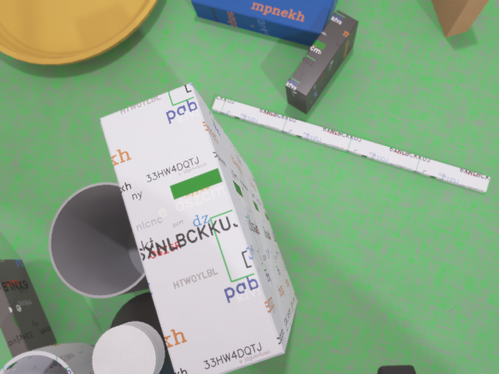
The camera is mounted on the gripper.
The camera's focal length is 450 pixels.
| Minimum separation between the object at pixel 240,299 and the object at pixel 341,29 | 6.1 cm |
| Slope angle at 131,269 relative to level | 87 degrees |
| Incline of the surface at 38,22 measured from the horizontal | 0 degrees |
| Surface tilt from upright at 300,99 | 0 degrees |
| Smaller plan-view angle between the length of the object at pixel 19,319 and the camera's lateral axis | 61 degrees |
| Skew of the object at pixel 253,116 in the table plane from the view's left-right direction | 19 degrees |
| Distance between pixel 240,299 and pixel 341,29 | 23.0 cm |
